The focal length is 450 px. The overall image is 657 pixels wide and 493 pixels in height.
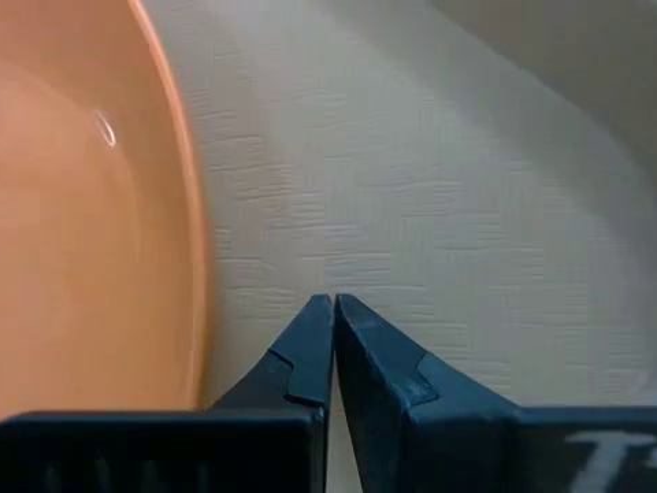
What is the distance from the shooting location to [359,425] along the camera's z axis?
83mm

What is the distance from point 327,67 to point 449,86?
3.5 cm

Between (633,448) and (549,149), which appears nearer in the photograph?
(633,448)

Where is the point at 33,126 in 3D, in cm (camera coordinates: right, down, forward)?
(-11.0, -4.5, 15.8)

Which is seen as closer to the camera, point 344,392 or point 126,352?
point 344,392

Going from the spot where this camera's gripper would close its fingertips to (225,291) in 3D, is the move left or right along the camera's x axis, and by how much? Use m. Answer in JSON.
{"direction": "left", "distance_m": 0.037}

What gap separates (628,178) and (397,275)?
0.198ft

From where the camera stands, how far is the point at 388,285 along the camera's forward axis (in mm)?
125

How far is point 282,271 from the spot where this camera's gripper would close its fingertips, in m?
0.03

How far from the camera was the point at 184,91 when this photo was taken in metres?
0.14

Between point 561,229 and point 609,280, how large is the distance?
0.02 meters

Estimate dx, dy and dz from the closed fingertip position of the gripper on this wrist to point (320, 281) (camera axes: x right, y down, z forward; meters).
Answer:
(-0.006, -0.009, 0.020)

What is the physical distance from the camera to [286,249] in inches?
5.20

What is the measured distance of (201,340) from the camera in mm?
144

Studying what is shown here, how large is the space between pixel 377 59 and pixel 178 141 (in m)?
0.07

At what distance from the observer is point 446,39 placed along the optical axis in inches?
4.71

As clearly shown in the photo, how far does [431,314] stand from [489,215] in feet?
0.10

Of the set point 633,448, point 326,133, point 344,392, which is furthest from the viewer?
point 326,133

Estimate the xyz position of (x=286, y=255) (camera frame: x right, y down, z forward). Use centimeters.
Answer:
(-1.3, 0.3, 13.2)

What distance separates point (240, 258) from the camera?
0.14m

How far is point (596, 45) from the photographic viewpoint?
111mm

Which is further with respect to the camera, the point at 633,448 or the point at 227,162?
the point at 227,162

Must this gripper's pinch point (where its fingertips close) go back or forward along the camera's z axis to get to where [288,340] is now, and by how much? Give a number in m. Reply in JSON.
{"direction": "back", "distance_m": 0.031}

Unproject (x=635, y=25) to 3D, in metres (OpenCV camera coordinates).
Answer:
(0.073, -0.053, 0.110)

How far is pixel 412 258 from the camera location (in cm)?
12.3

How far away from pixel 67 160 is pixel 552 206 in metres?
0.16

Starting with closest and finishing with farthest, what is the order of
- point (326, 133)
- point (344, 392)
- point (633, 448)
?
point (633, 448)
point (344, 392)
point (326, 133)
